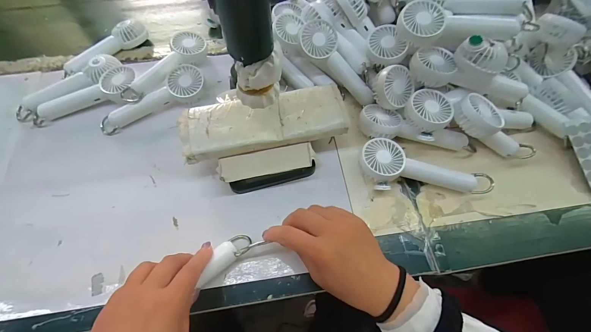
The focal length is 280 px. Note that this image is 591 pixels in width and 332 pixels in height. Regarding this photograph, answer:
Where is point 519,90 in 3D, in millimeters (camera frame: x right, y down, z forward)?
(284, -96, 355)

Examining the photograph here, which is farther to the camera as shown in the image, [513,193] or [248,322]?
[248,322]

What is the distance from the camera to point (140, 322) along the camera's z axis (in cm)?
22.0

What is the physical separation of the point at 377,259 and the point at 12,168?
0.499 meters

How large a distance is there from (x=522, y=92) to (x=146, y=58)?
1.889 feet

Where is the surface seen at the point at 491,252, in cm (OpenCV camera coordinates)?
(23.0, 10.2, 32.8)

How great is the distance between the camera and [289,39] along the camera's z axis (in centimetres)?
42.6

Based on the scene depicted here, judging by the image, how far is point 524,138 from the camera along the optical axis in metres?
0.408

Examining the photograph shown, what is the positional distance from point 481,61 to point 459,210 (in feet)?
0.608

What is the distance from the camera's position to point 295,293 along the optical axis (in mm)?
316

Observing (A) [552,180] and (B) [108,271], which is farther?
(A) [552,180]

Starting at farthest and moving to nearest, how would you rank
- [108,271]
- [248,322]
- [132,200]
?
[248,322] > [132,200] > [108,271]

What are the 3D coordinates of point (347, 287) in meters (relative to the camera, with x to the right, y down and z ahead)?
(0.048, 0.114, 0.261)

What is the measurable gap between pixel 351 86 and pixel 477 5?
197 millimetres

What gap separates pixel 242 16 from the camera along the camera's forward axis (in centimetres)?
23.3

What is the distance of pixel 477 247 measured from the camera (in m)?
0.331

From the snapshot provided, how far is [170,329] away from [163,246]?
0.419ft

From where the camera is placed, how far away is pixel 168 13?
1.858 feet

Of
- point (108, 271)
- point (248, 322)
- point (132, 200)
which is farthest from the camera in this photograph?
point (248, 322)

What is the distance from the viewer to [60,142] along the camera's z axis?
41.6cm

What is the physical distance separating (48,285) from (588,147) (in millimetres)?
687

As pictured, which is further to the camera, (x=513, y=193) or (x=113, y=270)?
(x=513, y=193)

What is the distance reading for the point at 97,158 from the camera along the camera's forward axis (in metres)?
0.399
